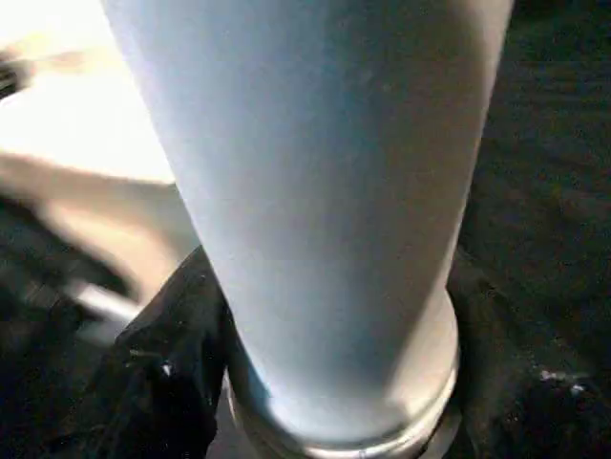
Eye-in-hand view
Query: How far from the camera would you say the surface at x=410, y=434 is? Reply in plain English.
Result: In camera coordinates, the surface at x=410, y=434 has a depth of 7.6cm.
